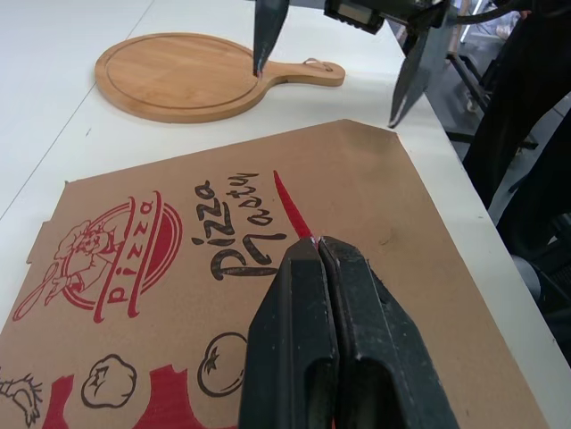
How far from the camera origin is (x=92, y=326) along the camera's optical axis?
0.141m

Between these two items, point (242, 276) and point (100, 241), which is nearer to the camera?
point (242, 276)

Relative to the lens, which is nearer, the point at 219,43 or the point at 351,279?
the point at 351,279

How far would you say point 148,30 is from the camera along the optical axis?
0.481m

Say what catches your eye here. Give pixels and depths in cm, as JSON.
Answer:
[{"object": "wooden peel", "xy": [179, 80], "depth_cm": 38.7}]

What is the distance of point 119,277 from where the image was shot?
0.152 m

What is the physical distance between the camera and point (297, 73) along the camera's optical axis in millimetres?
432

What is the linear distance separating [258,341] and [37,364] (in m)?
0.119

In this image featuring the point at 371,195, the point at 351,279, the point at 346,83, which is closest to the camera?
the point at 351,279

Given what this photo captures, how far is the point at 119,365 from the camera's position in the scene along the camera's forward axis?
12.6 centimetres

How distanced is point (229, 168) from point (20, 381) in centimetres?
12.3

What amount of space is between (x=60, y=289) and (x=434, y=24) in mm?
220

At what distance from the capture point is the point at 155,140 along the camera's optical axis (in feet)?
1.076

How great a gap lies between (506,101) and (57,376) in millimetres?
1108

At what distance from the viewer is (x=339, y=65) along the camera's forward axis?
46.5cm

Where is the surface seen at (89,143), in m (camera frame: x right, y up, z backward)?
(-0.176, 0.064, -0.314)

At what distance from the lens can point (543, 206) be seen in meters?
0.914

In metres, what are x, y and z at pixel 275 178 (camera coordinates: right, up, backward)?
(-0.006, 0.018, -0.174)
